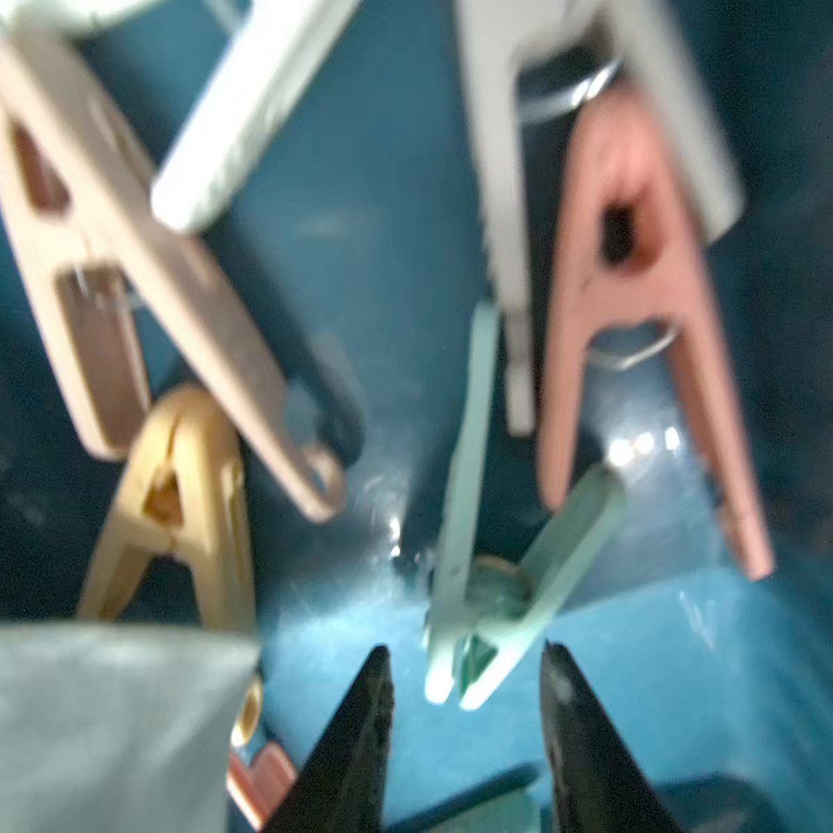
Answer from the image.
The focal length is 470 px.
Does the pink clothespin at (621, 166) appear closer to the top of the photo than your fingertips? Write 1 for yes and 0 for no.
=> 1.
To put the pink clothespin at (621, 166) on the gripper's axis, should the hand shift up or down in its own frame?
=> In the tool frame, the vertical direction toward the pink clothespin at (621, 166) is up.
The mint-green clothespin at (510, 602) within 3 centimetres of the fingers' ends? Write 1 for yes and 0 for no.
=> 1
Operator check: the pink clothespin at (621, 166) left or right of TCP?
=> For alignment with the pink clothespin at (621, 166), the direction of travel is right.
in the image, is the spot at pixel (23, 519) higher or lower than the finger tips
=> The spot at pixel (23, 519) is higher in the image.
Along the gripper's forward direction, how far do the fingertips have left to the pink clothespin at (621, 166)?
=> Ignoring sideways offset, the pink clothespin at (621, 166) is ahead of the fingertips along the gripper's axis by 11 millimetres.
